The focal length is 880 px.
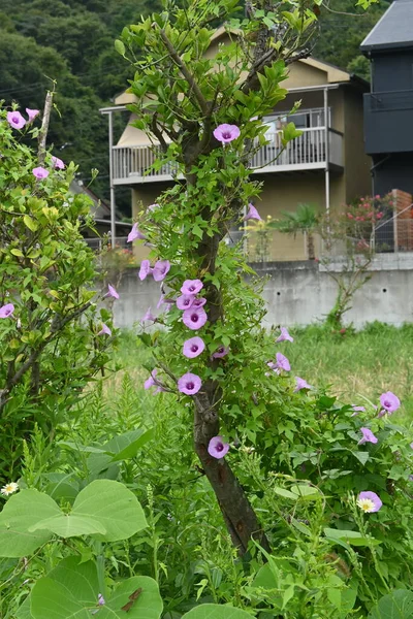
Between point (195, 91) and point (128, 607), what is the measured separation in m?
1.18

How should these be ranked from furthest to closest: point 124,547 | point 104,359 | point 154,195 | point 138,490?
point 154,195 > point 104,359 > point 138,490 > point 124,547

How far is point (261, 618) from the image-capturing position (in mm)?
1934

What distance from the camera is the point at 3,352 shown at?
3.12 m

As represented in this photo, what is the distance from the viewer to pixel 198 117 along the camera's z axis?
2152 millimetres

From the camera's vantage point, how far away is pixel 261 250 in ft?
52.1

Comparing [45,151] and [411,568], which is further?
[45,151]

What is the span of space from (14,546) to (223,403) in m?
0.80

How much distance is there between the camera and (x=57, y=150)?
29906mm

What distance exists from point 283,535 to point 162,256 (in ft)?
2.63

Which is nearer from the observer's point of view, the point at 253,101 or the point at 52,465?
the point at 253,101

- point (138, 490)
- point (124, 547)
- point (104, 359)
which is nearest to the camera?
point (124, 547)

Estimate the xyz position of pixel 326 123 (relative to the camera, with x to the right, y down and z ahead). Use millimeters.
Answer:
(2621, -4060, 19172)

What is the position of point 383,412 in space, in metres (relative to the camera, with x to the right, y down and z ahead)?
(0.51, 0.30, 2.55)

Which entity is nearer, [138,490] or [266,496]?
[266,496]

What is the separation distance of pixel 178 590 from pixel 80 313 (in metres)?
1.24

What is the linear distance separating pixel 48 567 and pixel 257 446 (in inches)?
31.9

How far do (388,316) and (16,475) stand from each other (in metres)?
10.1

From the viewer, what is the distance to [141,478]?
2439 millimetres

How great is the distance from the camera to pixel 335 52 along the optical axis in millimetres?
30859

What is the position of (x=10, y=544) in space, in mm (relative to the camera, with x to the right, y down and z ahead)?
(-360, 432, 1617)

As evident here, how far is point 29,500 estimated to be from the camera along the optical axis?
162 centimetres

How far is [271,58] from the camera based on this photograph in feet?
7.28
